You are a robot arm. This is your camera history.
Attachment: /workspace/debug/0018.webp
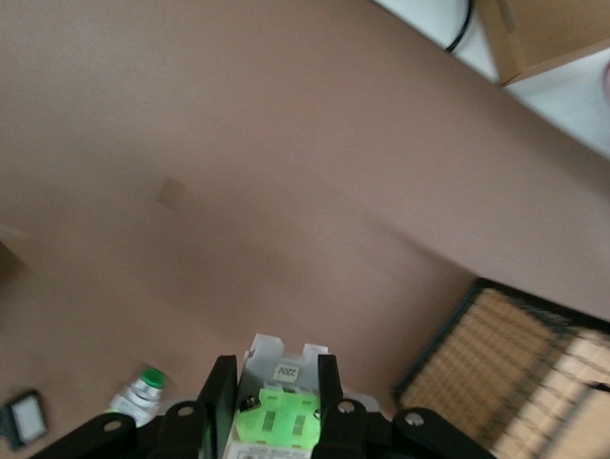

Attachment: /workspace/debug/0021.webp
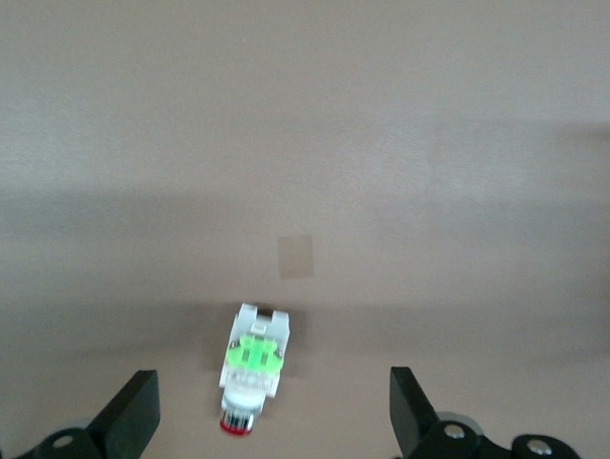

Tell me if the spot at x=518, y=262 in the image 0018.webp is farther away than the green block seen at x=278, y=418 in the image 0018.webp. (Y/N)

Y.

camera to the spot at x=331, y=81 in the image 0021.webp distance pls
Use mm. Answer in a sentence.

The z-distance from the camera to the spot at x=331, y=81 in the image 0021.webp is 262 millimeters.

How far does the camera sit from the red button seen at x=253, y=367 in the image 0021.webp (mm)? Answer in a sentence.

From the lens, the red button seen at x=253, y=367 in the image 0021.webp is about 249 millimeters away.

